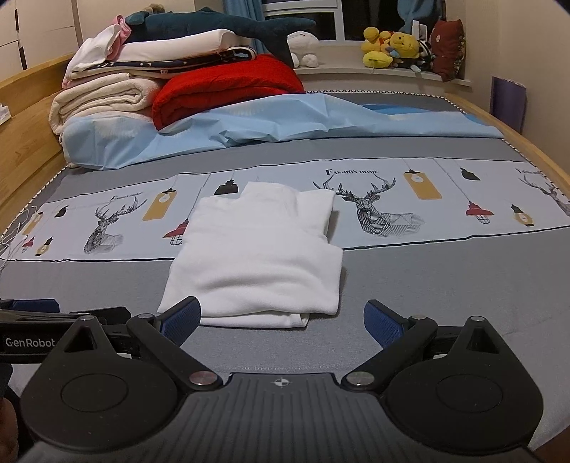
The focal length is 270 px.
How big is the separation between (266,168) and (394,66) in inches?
42.75

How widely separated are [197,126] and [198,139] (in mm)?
46

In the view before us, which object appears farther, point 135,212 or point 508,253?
point 135,212

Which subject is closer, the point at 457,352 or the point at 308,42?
the point at 457,352

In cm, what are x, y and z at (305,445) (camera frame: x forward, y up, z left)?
(3.8, -3.8, -0.4)

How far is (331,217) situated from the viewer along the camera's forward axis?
50.7 cm

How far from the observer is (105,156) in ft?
2.605

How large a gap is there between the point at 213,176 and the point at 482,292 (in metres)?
0.684

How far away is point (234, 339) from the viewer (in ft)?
1.132

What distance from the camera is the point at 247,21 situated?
746 mm

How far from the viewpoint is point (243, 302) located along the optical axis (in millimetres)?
373

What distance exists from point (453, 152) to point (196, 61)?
93.4 cm

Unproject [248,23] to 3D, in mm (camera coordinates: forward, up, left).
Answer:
(750, 833, 144)

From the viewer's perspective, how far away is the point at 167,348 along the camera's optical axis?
67 mm

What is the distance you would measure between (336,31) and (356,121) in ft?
4.486

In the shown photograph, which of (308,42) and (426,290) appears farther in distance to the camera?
(308,42)

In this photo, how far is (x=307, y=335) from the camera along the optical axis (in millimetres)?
333

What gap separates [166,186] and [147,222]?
0.161 m

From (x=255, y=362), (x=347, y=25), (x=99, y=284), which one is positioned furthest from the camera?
(x=347, y=25)

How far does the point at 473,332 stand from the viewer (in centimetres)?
7.0

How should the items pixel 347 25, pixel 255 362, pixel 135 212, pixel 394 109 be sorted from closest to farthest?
1. pixel 255 362
2. pixel 135 212
3. pixel 394 109
4. pixel 347 25

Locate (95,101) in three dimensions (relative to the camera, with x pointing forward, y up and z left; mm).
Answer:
(761, 576, 784)

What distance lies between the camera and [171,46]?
2.361 ft
